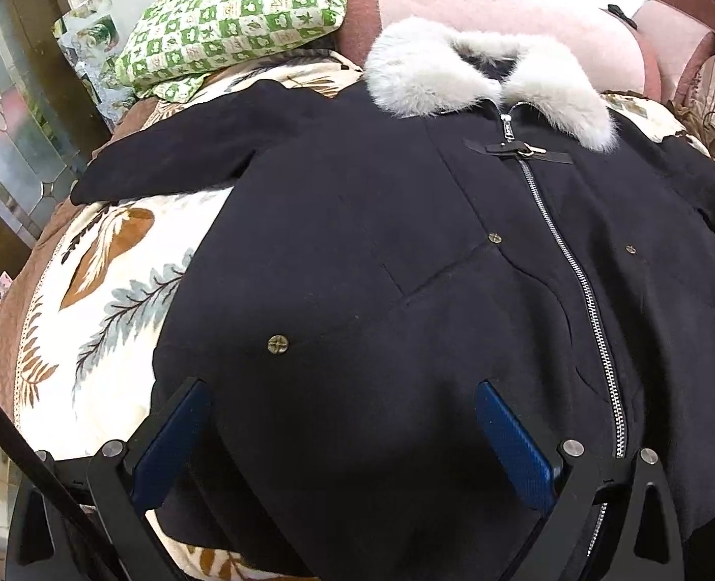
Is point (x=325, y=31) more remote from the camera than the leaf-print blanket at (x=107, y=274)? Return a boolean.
True
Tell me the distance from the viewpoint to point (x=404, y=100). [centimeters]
Around 30.2 cm.
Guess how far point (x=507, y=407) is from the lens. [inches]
Around 3.4 in.
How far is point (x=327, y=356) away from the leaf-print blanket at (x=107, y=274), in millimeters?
Around 254 mm.
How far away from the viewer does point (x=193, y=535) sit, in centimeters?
Around 10.4 cm.
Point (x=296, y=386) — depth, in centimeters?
Around 14.1 cm.
